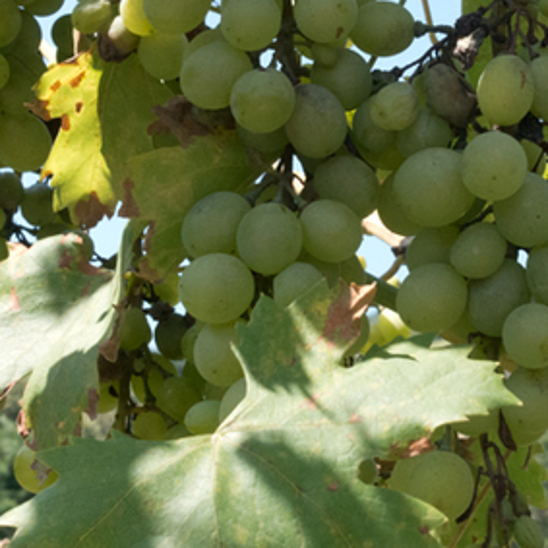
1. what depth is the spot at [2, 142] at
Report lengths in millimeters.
399
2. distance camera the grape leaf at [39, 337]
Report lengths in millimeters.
355
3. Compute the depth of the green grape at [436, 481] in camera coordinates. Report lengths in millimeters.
308
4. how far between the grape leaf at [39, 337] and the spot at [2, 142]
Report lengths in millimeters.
68
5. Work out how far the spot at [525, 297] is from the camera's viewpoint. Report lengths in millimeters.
328
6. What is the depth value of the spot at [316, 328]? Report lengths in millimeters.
308
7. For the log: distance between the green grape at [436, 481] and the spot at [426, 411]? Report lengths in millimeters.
21
